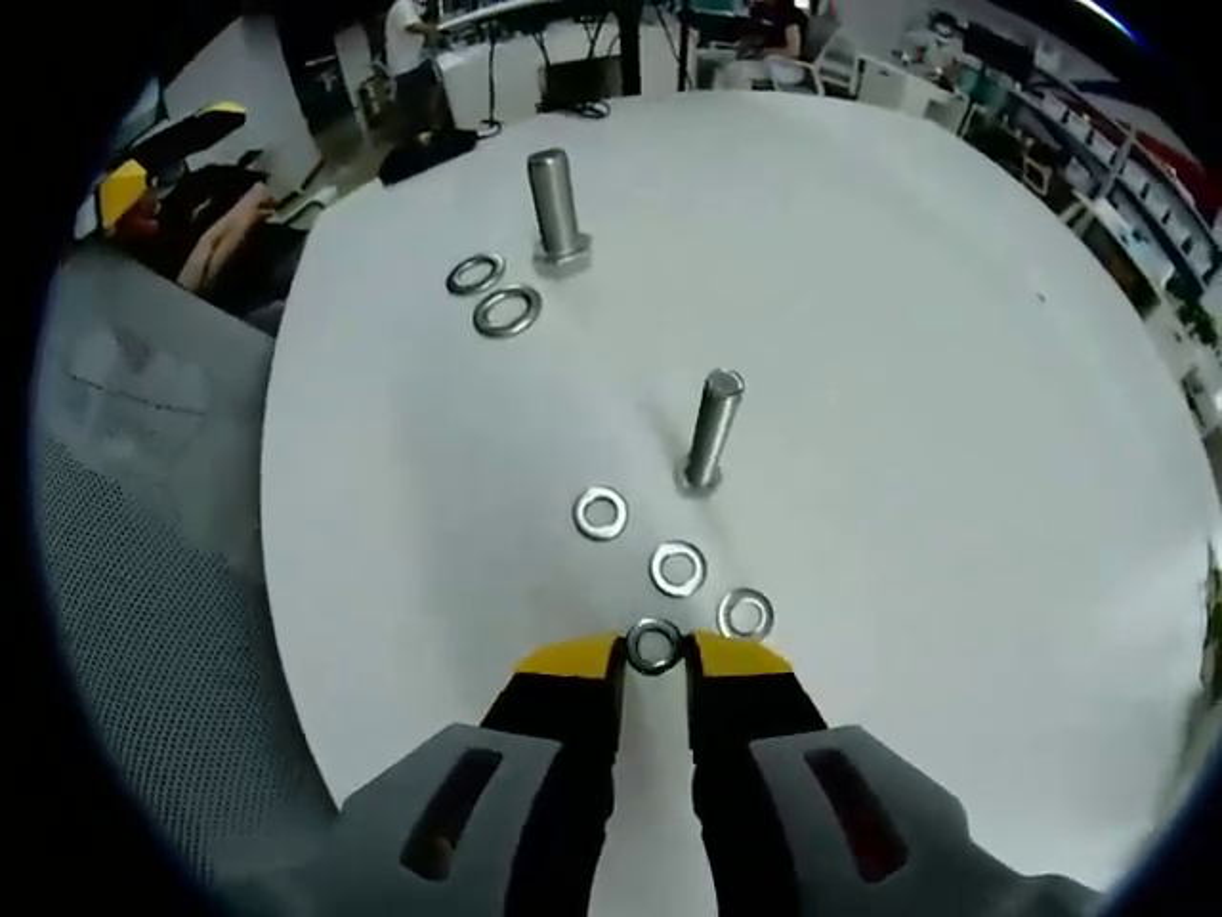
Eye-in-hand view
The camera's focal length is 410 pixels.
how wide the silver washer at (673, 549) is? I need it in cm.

around 1.9 cm

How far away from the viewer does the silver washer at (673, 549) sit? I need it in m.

around 0.136 m

